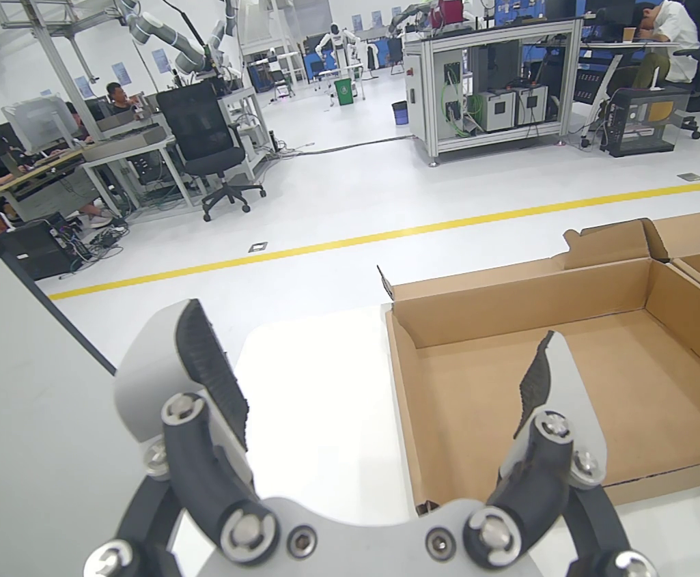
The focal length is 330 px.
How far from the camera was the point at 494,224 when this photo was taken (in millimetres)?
1977

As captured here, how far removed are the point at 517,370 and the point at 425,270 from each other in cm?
145.0

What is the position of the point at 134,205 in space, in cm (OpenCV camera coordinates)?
(-234.5, -89.6, 368.9)

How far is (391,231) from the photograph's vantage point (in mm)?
2161

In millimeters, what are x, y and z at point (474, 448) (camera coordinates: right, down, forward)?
(113, 145, 277)

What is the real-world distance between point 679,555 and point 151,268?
2.859 metres

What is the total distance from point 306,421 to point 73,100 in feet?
14.332

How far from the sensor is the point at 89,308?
7.216 feet

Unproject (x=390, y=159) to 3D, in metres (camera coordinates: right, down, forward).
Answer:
(0.402, -1.259, 3.262)

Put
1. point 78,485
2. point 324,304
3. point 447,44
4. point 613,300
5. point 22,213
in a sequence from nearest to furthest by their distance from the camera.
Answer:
point 613,300 → point 78,485 → point 324,304 → point 447,44 → point 22,213

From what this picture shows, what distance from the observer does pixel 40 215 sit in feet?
9.396

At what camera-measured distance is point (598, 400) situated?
28.6cm

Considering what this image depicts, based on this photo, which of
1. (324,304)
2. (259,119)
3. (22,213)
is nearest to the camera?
(324,304)

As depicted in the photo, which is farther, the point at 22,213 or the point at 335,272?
the point at 22,213

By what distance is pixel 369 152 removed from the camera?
11.749 feet

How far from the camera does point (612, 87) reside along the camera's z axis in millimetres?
2500

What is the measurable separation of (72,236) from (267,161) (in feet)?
6.906

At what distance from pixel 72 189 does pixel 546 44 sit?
454.1cm

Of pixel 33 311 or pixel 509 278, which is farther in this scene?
pixel 33 311

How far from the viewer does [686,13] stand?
2150 mm

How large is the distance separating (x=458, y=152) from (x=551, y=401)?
132.95 inches

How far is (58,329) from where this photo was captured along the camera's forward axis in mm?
472

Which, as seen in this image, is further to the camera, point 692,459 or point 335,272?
point 335,272
